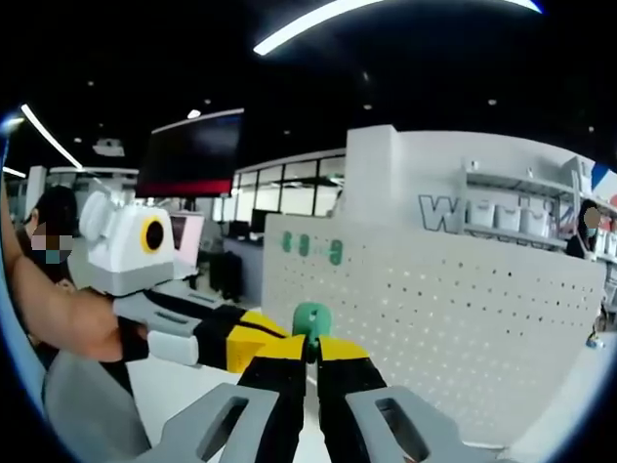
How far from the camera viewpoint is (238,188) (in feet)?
17.625

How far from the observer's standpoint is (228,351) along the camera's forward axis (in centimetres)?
9.9

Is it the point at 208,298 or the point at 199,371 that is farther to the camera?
the point at 199,371

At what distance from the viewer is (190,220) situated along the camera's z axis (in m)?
0.800

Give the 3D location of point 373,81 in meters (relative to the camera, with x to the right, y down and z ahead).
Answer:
(0.710, -1.681, 1.778)

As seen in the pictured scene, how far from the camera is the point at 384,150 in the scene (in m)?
2.535

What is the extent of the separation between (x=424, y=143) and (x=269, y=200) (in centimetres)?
365.7

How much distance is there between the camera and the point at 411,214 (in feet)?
8.300

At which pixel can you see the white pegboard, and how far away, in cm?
(455, 330), 21.1 cm

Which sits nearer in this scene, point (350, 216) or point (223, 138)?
point (223, 138)

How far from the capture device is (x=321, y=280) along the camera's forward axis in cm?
37.9

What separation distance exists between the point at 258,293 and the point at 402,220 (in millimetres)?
2114

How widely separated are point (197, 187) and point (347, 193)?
245.0cm

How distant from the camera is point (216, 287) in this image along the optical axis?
2625mm

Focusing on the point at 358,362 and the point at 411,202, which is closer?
the point at 358,362

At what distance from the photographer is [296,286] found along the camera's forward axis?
42.5cm

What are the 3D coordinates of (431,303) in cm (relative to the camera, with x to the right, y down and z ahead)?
(17.4, 10.0, 24.2)

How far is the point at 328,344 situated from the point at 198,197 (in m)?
0.757
